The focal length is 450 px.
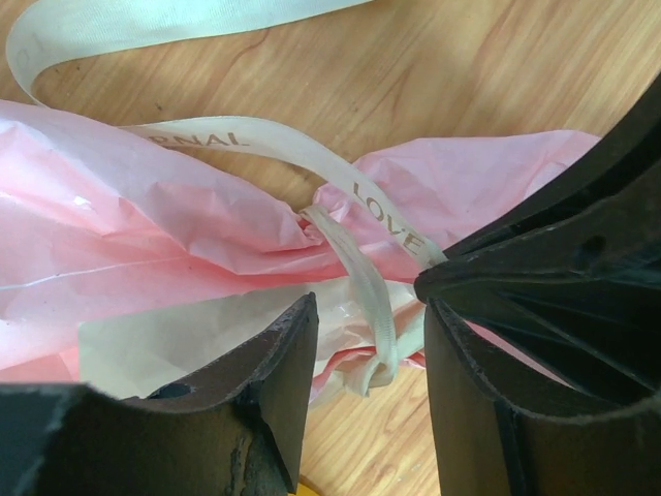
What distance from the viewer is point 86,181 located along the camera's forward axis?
0.146 meters

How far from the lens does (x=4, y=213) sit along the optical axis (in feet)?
0.504

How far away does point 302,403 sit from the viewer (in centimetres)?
11.1

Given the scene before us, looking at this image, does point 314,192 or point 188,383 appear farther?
point 314,192

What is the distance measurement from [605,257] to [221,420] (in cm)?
7.3

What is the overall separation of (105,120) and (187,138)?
0.045 meters

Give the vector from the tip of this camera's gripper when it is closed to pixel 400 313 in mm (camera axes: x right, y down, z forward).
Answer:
(15, 8, 30)

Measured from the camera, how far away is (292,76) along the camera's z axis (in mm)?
207

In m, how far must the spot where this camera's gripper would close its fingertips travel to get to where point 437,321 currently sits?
0.035

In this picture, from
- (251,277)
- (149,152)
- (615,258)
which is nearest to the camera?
(615,258)

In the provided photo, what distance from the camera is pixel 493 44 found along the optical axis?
0.685 ft

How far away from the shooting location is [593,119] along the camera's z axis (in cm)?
22.0

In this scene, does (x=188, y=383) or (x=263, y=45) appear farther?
(x=263, y=45)

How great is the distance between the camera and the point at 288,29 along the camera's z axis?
0.663ft

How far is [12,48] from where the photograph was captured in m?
0.197

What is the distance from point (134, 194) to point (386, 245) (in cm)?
9.4

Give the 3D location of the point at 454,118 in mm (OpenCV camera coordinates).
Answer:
(61, -64, 216)

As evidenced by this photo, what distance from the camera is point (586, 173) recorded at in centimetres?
10.4

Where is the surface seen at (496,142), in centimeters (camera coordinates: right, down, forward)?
(7.9, -5.1, 20.6)

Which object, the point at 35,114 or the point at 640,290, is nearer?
the point at 640,290

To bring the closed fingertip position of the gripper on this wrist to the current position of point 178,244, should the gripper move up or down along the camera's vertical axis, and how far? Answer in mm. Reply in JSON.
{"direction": "up", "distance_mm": 20}

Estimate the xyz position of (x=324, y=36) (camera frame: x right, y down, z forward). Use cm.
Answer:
(-0.2, -9.6, 20.4)

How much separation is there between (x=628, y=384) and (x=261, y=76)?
0.606 ft

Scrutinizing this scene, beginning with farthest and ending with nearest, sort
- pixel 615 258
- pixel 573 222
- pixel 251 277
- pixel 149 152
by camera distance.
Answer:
pixel 251 277 → pixel 149 152 → pixel 573 222 → pixel 615 258

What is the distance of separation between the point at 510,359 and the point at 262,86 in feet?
0.546

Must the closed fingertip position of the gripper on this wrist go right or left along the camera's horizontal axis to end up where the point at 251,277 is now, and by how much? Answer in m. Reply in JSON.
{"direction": "left", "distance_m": 0.043}
